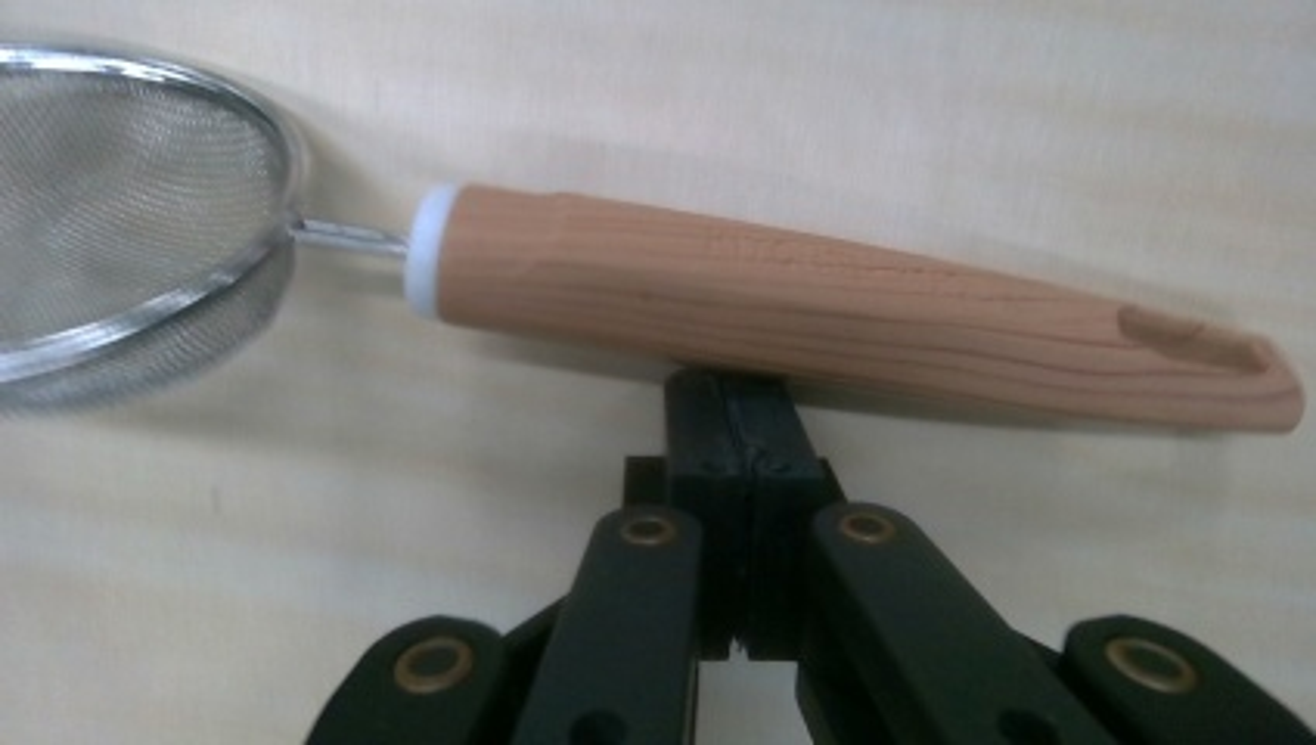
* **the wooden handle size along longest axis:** 13.9 centimeters
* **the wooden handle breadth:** 2.2 centimeters
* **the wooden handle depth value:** 10.4 centimeters
